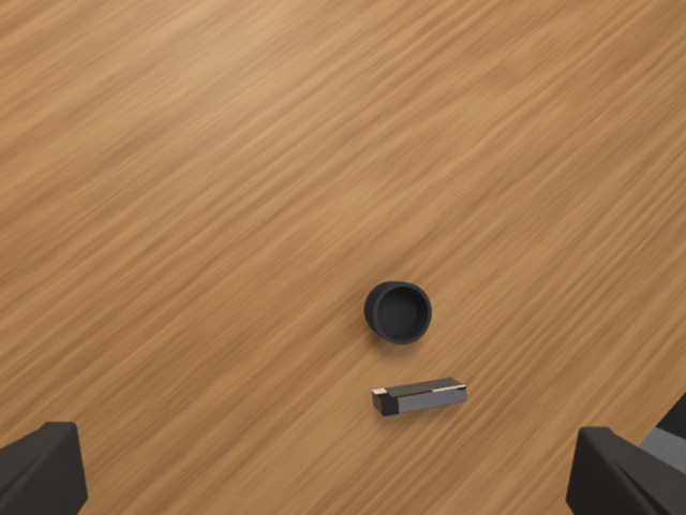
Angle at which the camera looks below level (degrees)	76
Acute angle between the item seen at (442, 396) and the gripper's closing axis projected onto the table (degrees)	6
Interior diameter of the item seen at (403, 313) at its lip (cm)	3
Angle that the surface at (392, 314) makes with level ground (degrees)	0
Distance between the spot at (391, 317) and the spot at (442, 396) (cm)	5
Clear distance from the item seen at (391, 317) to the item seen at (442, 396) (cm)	3
